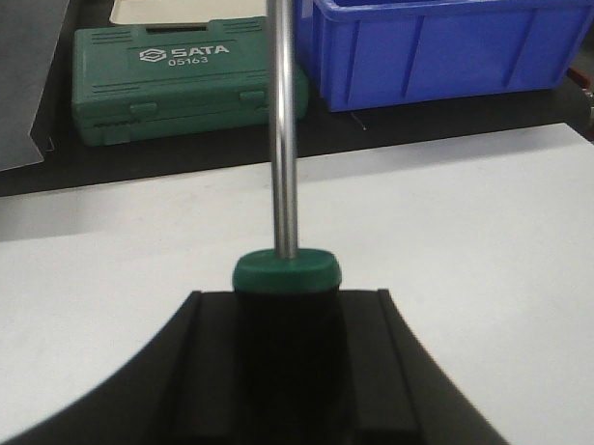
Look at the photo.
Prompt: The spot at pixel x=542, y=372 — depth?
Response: 50 centimetres.

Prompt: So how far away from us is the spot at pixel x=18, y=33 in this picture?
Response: 86 centimetres.

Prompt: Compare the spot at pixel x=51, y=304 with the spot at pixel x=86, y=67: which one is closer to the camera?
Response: The spot at pixel x=51, y=304.

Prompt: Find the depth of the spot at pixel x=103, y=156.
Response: 68 centimetres.

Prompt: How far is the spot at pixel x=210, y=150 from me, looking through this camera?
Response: 72 centimetres.

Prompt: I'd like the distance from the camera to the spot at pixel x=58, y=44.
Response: 73 centimetres.

